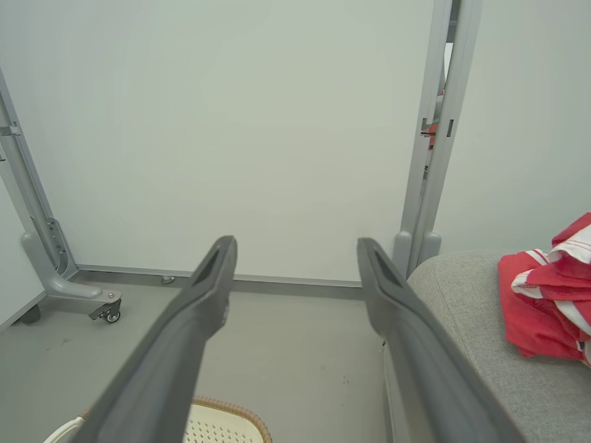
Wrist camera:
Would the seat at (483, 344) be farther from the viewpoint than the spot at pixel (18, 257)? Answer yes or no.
no

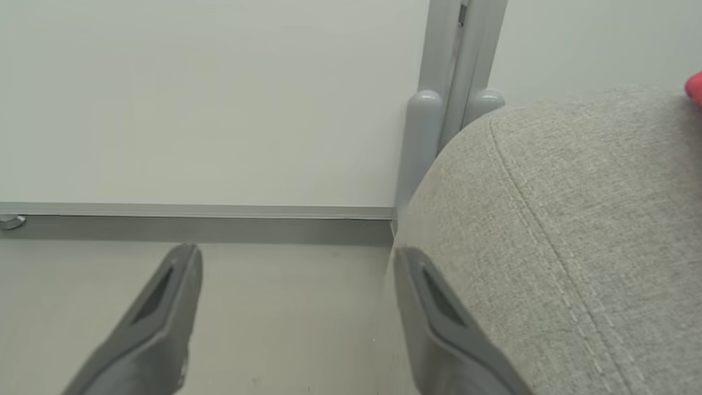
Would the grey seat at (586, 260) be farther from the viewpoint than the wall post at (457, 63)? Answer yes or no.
no

